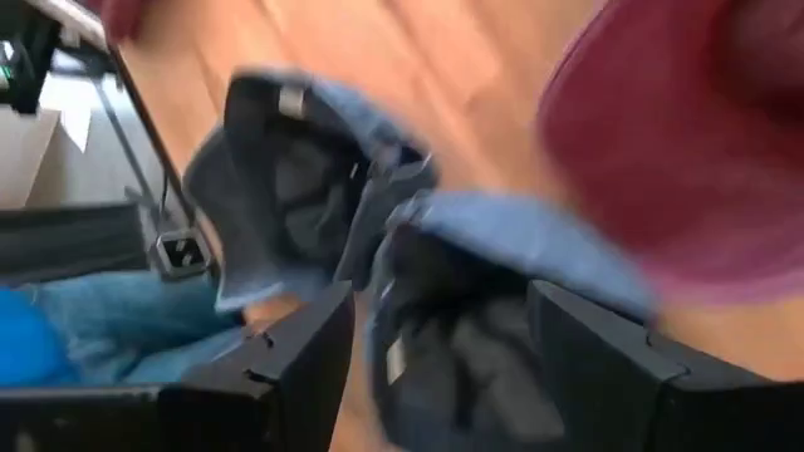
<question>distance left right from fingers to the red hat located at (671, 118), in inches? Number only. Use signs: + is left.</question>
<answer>-5.1</answer>
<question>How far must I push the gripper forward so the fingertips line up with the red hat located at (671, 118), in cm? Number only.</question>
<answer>12.8</answer>
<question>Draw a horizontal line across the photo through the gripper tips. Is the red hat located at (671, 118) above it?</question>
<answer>yes</answer>
